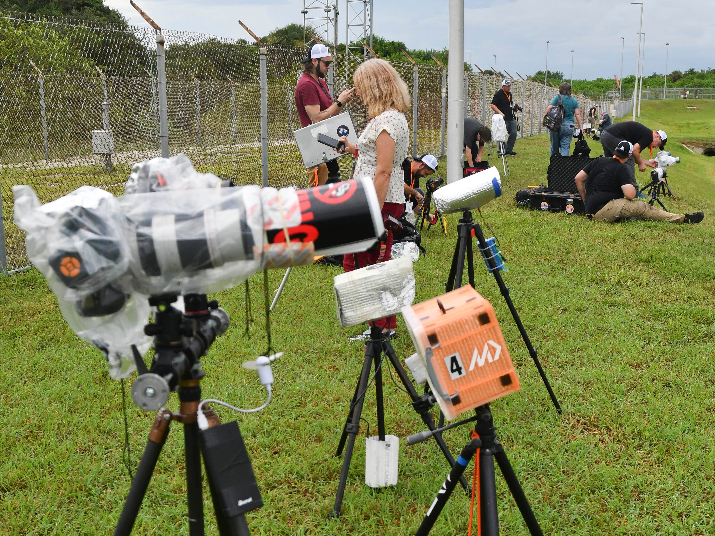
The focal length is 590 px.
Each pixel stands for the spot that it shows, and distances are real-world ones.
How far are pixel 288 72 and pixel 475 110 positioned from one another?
1249 centimetres

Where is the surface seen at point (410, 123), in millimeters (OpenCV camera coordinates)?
(1322, -3606, 14797)

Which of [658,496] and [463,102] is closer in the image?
[658,496]

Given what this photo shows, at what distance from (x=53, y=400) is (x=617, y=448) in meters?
3.31

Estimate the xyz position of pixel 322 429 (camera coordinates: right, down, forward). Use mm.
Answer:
(-198, 922, 3387)

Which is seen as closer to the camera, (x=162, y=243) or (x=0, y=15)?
(x=162, y=243)

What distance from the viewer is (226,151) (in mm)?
7941

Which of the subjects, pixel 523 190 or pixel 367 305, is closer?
pixel 367 305

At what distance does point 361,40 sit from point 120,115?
846 inches

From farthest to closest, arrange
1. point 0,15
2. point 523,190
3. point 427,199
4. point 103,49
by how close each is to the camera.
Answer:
point 523,190
point 427,199
point 103,49
point 0,15

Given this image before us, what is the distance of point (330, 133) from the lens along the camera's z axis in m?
6.13

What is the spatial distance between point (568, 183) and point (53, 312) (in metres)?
8.30

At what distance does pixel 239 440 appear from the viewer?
1.46 metres

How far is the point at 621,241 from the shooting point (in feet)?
25.3

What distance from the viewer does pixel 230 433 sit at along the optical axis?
1455 mm

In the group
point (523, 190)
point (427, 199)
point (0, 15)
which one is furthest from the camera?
point (523, 190)

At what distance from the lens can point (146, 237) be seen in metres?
1.20

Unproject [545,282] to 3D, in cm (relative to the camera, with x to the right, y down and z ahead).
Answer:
(192, 15, 604)

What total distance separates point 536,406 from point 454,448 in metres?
0.74

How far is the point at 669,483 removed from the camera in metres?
2.91

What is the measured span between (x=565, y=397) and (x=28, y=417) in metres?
3.25

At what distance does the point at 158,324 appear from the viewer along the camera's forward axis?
1.30 m

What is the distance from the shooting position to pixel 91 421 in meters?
3.40
